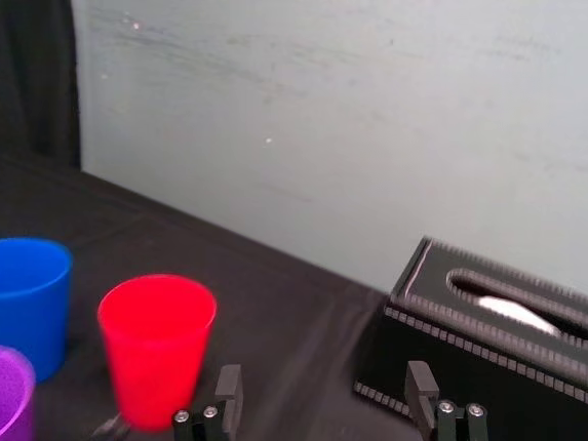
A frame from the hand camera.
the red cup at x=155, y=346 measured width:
5.7 centimeters
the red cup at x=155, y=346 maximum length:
9.5 centimeters
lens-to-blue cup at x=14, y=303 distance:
22.0 centimeters
